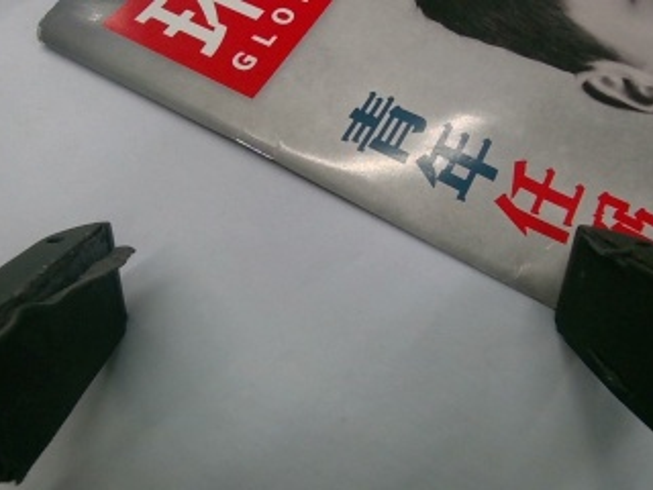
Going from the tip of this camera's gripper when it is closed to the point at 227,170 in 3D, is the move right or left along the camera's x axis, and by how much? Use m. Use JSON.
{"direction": "left", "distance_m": 0.031}

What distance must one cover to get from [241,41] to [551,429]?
11.9cm

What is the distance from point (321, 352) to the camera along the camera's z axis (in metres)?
0.09

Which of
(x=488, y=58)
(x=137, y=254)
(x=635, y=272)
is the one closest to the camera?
(x=635, y=272)

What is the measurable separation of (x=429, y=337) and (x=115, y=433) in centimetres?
6.6

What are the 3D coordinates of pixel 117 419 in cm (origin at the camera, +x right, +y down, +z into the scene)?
(-4.1, 3.4, 8.5)

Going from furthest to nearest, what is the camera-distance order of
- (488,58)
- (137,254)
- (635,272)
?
(488,58) → (137,254) → (635,272)

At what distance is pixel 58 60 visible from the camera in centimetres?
11.8

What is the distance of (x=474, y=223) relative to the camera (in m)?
0.10

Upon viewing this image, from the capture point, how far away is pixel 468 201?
0.11 meters

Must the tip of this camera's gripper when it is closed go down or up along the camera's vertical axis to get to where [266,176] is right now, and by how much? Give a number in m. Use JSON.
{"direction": "up", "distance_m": 0.023}

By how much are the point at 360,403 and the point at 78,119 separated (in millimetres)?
98

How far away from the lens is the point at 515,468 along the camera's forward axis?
0.280ft

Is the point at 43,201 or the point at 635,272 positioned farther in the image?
the point at 43,201

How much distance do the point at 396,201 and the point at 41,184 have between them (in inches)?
3.36

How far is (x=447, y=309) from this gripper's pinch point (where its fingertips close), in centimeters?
2.6

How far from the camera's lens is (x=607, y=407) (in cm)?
9.1

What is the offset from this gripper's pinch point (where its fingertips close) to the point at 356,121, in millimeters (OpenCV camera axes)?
(1, -38, 1)

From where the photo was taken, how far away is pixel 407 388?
90 millimetres

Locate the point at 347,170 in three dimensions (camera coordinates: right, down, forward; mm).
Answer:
(5, -18, 108)

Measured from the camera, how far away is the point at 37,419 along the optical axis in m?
0.06

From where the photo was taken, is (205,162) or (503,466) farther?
(205,162)

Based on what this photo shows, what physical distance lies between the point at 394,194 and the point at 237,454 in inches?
2.59

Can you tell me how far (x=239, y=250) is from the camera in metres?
0.10

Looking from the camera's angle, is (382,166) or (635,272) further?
(382,166)

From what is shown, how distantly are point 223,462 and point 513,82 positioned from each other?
0.12m

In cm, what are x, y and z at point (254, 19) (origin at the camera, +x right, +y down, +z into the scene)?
(-2.0, -6.3, 12.2)
